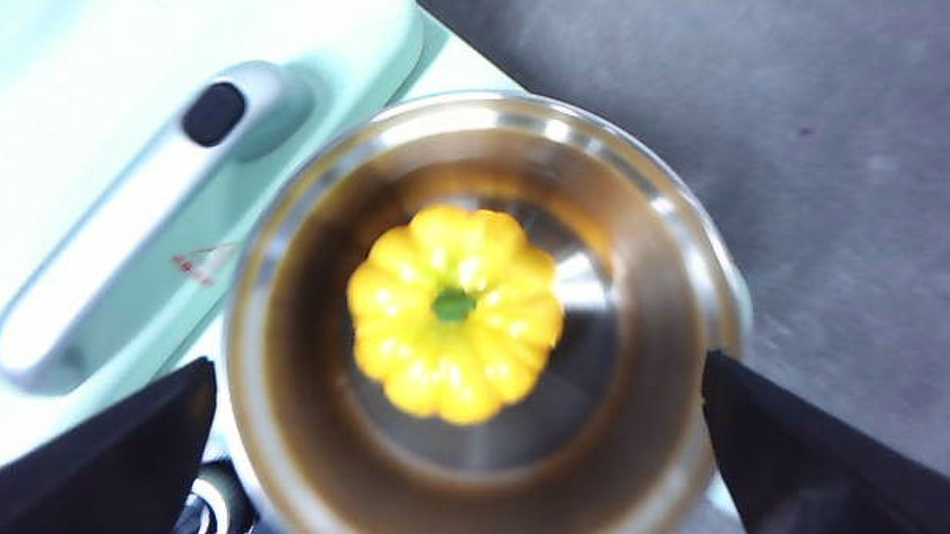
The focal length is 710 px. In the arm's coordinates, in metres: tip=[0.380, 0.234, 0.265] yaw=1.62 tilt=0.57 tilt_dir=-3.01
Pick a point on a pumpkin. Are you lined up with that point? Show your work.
Pumpkin: at (454, 312)
Spot straight below the gripper: (477, 365)
Gap right in the image ≈ -0.007 m
Gap up in the image ≈ 0.017 m
Image right, in the arm's axes = (cos(yaw), sin(yaw)) = (cos(1.62), sin(1.62)) = (-0.049, 0.999)
Image up, in the arm's axes = (-sin(yaw), cos(yaw)) = (-0.999, -0.049)
Move = gap right × image right + gap up × image up = -0.007 × (-0.049, 0.999) + 0.017 × (-0.999, -0.049) = (-0.017, -0.008) m
Target = tip + move = (0.380, 0.234) + (-0.017, -0.008) = (0.363, 0.226) m
Distance to move = √((-0.017)² + (-0.008)²) = 0.019 m
Lined up (within 0.02 m)? 0.019 < 0.02, so yes
